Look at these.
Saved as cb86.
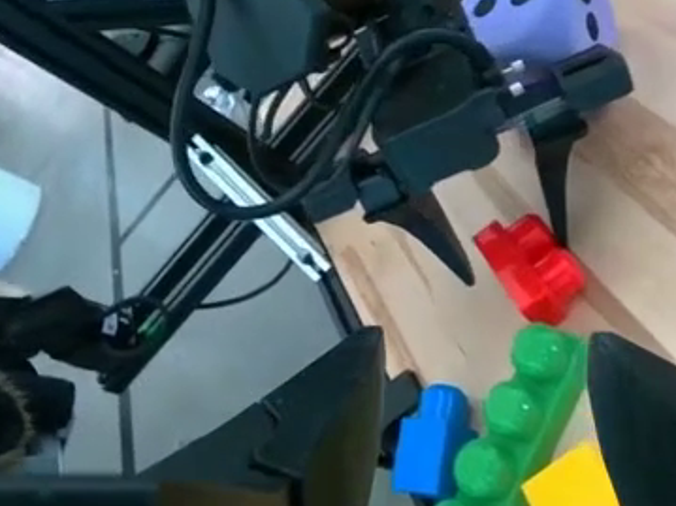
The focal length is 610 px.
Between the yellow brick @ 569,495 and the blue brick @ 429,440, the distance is 8.2 centimeters.
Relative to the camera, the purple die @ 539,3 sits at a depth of 31.0 centimeters.
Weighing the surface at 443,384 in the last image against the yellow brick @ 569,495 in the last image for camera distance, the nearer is the yellow brick @ 569,495 in the last image.
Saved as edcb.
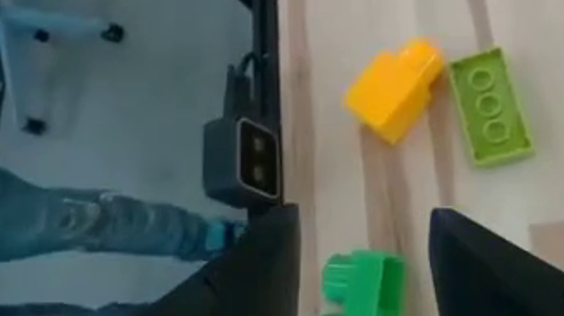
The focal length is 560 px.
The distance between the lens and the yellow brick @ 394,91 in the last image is 31.0 centimeters.
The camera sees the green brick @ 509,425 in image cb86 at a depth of 28.5 centimeters.
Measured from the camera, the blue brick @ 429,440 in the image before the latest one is 31.8 centimeters away.
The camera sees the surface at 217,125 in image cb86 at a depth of 52.0 centimeters.
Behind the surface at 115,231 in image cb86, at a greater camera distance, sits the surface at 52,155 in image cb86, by 154.0 centimeters.
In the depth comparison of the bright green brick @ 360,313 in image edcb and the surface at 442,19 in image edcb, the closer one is the bright green brick @ 360,313 in image edcb.
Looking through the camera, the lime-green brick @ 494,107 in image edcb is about 30.1 centimeters away.
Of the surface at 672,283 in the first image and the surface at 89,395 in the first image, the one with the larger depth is the surface at 89,395 in the first image.
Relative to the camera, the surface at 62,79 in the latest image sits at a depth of 182.5 centimeters.
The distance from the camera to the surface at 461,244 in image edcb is 8.6 centimeters.
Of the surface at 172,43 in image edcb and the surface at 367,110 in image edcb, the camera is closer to the surface at 367,110 in image edcb.
